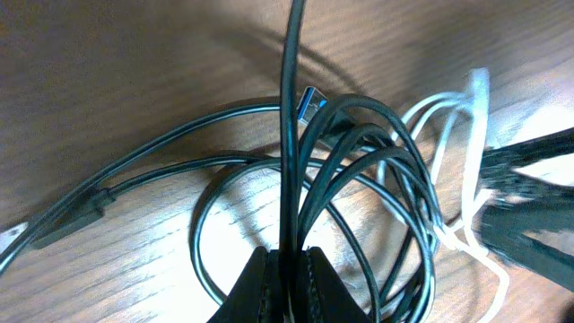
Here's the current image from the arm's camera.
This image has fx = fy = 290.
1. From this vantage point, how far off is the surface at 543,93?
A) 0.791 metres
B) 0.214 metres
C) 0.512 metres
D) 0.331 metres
B
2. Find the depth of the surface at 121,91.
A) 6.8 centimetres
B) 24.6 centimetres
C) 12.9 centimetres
C
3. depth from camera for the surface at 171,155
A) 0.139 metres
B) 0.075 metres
A
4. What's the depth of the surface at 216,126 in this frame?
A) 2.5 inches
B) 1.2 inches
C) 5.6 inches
C
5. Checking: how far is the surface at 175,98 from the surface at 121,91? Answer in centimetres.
2.3 centimetres
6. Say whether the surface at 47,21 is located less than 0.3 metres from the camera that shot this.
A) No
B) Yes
B
